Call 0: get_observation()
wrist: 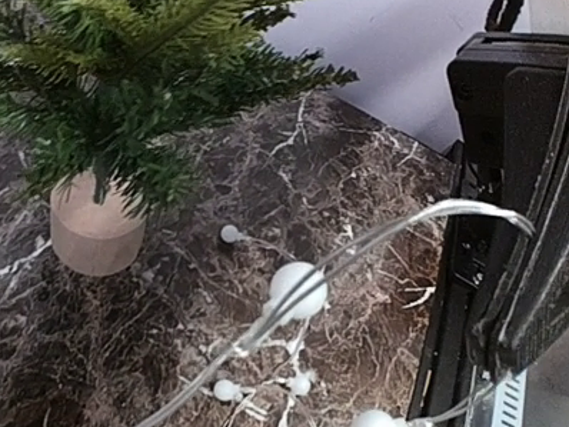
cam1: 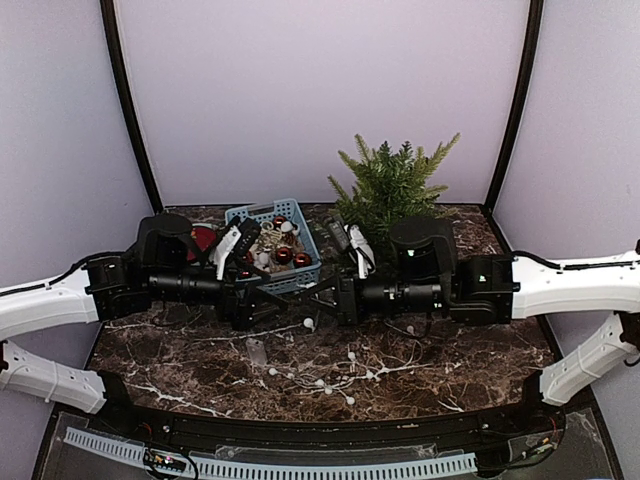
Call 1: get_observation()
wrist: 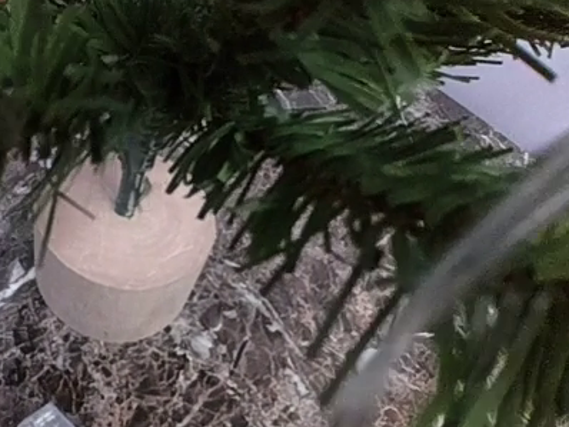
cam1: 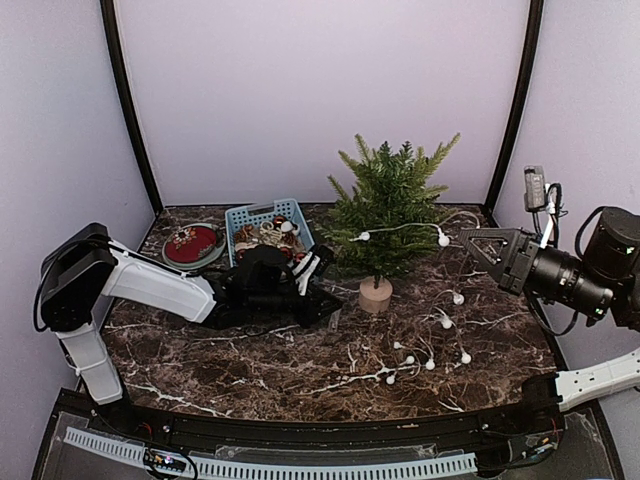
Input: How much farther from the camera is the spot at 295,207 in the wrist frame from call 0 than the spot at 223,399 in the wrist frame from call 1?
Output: 0.29 metres.
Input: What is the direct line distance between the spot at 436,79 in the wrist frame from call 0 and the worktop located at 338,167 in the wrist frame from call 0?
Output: About 0.26 metres.
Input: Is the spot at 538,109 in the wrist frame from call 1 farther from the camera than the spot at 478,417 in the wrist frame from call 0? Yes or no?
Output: Yes.
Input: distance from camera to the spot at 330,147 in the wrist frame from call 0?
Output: About 0.60 metres.
